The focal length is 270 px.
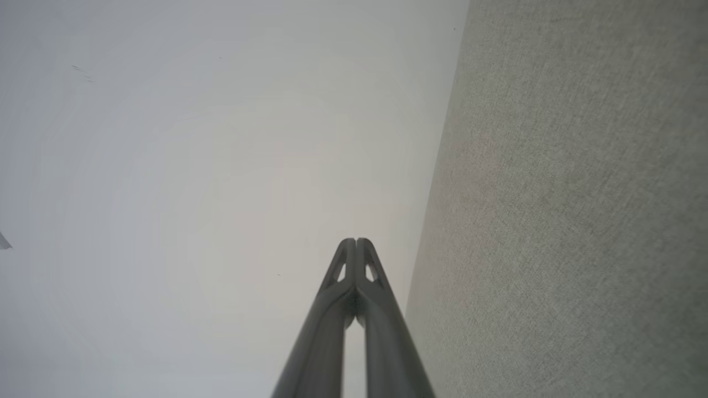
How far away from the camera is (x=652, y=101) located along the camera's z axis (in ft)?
0.340

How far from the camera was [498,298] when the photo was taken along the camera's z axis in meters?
0.209

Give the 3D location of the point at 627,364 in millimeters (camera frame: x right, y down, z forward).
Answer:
(123, 75, 115)

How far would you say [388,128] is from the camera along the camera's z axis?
1.708ft

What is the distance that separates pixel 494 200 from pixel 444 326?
17.8cm

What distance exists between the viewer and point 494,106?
8.66 inches

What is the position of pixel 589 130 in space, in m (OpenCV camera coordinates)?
(0.119, -0.034, 0.133)

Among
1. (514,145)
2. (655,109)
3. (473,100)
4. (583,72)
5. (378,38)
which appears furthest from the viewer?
(378,38)

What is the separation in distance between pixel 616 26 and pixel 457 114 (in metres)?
0.188

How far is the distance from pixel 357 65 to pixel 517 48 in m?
0.328

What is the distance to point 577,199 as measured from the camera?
0.140m

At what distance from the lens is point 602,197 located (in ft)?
0.417

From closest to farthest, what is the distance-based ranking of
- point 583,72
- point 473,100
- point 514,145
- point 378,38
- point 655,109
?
1. point 655,109
2. point 583,72
3. point 514,145
4. point 473,100
5. point 378,38

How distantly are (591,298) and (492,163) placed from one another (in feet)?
0.383

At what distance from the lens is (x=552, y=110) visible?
15.7 cm

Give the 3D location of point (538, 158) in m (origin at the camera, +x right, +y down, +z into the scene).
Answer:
(0.116, -0.024, 0.168)

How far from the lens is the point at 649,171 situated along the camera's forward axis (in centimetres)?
10.6

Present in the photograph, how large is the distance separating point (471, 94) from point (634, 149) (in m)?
0.174

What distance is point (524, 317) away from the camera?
180 mm

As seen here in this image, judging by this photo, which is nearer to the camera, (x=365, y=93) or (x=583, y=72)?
(x=583, y=72)

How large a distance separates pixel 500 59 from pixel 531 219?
12.9cm

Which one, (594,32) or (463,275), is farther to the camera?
(463,275)

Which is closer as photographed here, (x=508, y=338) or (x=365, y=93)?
(x=508, y=338)
